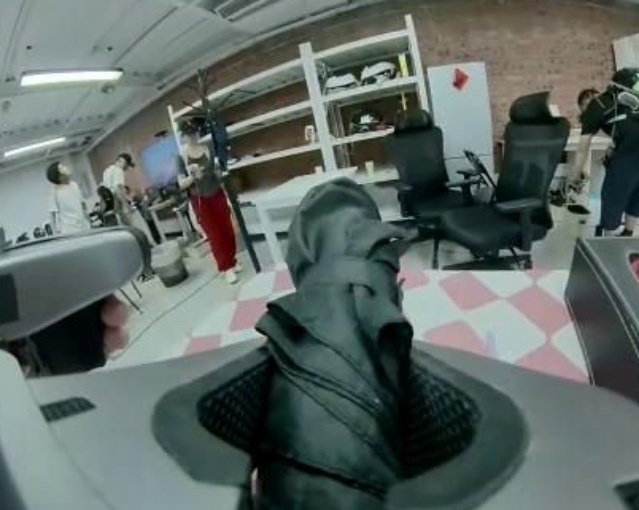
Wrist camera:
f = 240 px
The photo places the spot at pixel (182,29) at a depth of 1.97 metres.
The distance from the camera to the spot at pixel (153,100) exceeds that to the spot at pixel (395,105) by 1.01 metres.
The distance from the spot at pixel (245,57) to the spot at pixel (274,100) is 0.79 metres.
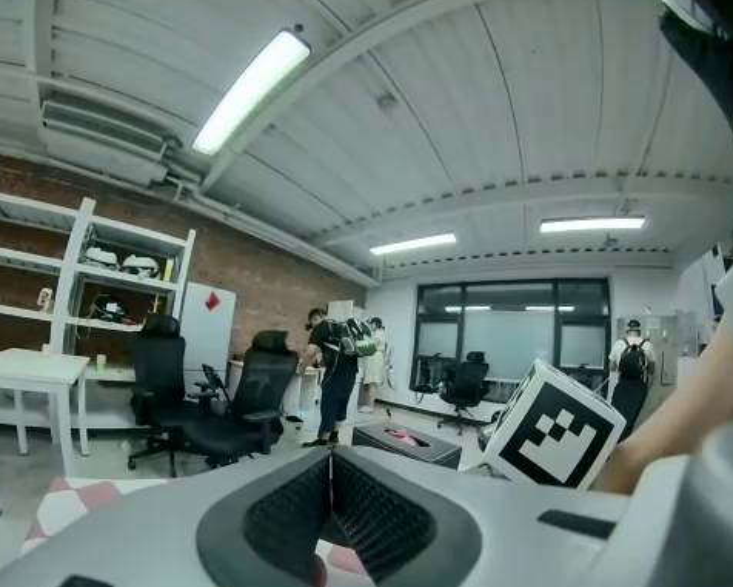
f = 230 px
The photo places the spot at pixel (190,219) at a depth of 2.37 metres.
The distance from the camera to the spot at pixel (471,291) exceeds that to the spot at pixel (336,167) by 2.10 metres.
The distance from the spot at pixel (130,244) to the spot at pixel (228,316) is 1.31 metres.
